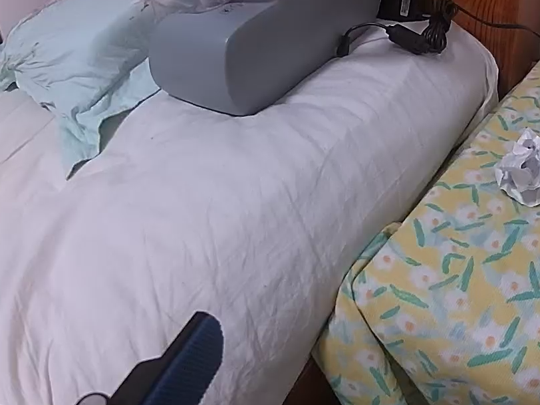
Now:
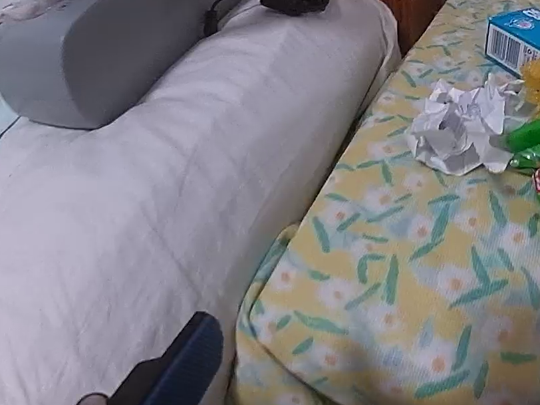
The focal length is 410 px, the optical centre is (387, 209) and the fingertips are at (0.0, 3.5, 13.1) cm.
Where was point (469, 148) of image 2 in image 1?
out of view
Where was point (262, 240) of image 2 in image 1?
[370, 230]
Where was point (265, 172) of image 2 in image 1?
[381, 179]
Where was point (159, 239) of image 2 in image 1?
[295, 213]
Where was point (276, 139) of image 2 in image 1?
[394, 154]
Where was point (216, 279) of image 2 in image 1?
[333, 251]
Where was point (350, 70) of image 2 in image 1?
[456, 108]
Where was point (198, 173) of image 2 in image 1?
[332, 170]
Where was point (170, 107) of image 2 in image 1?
[311, 113]
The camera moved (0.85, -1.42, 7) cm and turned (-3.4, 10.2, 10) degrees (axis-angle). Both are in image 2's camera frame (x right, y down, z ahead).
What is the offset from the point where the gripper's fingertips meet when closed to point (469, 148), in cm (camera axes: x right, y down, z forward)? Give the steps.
Match in image 1: out of view, so can't triangulate
Depth by eye ≈ 26.3 cm
Right of the camera ≈ 5.4 cm
Down from the camera ≈ -4.0 cm
Offset = (right, down, depth) - fingertips = (5.4, -4.0, 26.3) - (0.0, 3.5, 13.1) = (5.4, -7.5, 13.2) cm
Between the fingers? no
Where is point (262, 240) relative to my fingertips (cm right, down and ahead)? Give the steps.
Match in image 1: (370, 230)
Lens distortion: too large to triangulate
Depth by eye ≈ 22.7 cm
Right of the camera ≈ -7.2 cm
Down from the camera ≈ 1.8 cm
Offset = (right, down, depth) - fingertips = (-7.2, 1.8, 22.7) - (0.0, 3.5, 13.1) = (-7.2, -1.7, 9.6) cm
Between the fingers? no
